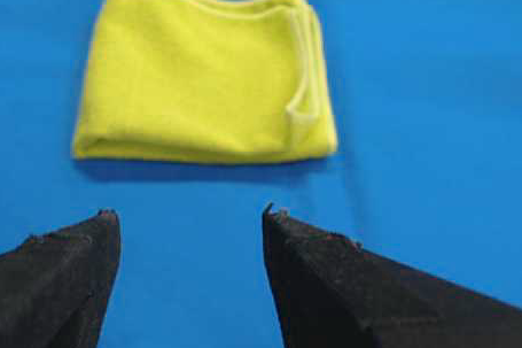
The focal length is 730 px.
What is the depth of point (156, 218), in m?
0.383
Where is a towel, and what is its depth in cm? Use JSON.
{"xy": [201, 76], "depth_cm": 44.2}
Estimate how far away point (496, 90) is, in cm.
46.0
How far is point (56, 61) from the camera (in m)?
0.474
